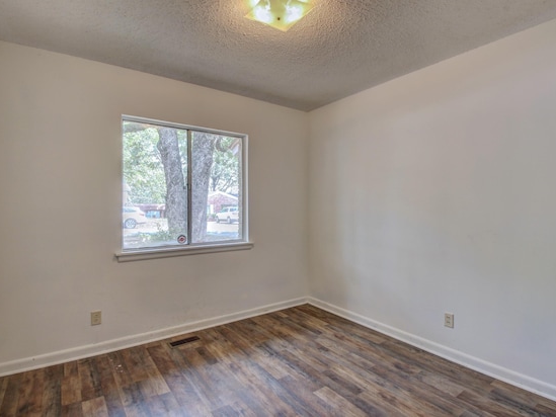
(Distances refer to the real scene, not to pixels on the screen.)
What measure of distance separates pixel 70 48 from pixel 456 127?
3.00 meters

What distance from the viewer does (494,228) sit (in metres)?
2.22

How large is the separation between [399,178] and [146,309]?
8.45 feet

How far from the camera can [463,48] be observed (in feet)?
7.57

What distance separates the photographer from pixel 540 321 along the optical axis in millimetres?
2013

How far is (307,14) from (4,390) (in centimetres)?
309

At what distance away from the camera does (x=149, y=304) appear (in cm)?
279

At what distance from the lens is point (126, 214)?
8.94 feet

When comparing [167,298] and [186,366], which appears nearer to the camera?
[186,366]

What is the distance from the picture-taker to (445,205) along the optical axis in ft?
8.22

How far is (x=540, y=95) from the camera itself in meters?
2.01

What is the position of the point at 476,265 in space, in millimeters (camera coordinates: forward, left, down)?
(2317, -1488, 429)

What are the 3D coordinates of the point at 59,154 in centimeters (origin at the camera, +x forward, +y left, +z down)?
(240, 168, -42)

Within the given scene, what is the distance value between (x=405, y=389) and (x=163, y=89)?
3.07 meters

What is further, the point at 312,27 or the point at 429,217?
the point at 429,217

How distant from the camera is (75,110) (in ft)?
8.04

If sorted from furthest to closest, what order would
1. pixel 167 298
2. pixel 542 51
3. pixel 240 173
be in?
pixel 240 173 → pixel 167 298 → pixel 542 51

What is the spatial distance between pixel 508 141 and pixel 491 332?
1365 millimetres

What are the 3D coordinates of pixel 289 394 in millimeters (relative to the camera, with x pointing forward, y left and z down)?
(2011, -72, 1205)

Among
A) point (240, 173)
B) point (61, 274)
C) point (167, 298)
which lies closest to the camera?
point (61, 274)

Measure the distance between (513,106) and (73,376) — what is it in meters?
3.60

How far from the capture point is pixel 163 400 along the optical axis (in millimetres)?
1952
